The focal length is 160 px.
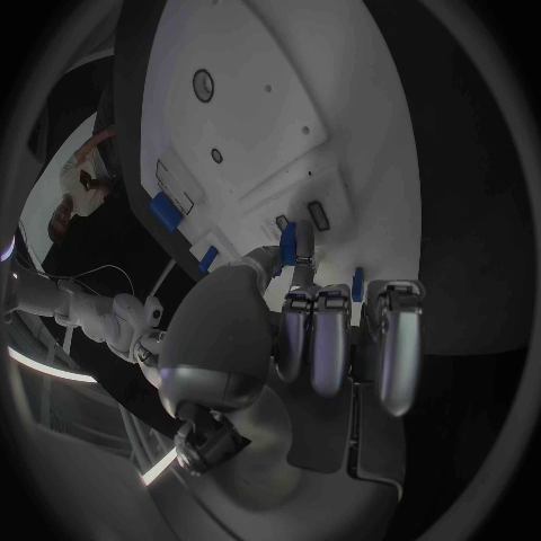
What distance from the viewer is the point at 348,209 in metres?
0.100

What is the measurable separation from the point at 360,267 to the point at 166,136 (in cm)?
25.1

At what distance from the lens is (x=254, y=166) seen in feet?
0.366

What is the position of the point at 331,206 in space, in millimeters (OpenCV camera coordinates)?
(43, -38, 105)

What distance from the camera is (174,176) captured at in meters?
0.149

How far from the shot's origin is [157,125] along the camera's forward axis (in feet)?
0.399

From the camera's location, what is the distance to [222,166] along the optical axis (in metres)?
0.124

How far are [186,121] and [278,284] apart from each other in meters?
0.214

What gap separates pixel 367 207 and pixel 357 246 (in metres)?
0.035

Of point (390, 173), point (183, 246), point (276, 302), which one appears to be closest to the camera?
point (390, 173)

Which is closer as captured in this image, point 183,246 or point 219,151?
point 219,151

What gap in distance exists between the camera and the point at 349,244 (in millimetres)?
128

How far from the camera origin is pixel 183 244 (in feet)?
1.244

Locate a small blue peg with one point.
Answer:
(289, 241)

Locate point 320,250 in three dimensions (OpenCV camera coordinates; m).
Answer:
(0.049, -0.017, 0.154)

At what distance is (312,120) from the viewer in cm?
7.1

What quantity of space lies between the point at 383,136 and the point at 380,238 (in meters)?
0.066

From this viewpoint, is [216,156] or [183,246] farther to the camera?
[183,246]
